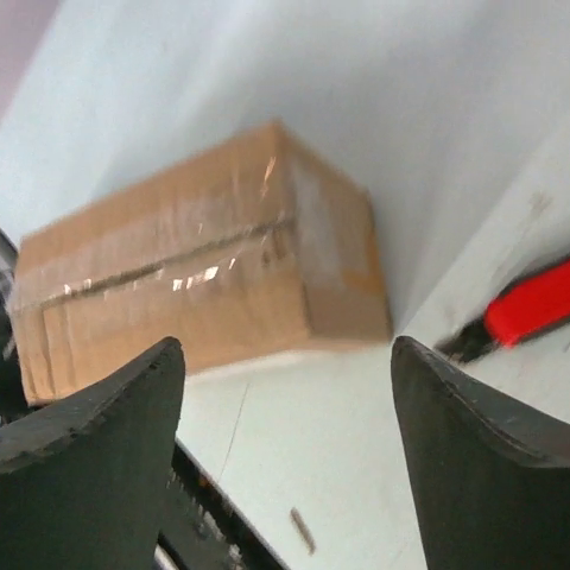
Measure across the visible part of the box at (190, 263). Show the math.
Real span ≈ 9.7 cm
Edge pixels: (174, 166), (209, 367)
Apparent span = √((209 - 174)² + (367 - 166)²) = 204 px
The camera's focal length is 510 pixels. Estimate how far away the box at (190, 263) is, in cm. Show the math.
Distance = focal length · real span / apparent span = 510 · 9.7 / 204 = 24.2 cm
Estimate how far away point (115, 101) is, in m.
0.456
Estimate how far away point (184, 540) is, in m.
0.361
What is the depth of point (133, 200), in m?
0.255
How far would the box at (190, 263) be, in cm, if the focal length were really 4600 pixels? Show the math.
Distance = focal length · real span / apparent span = 4600 · 9.7 / 204 = 218.7 cm
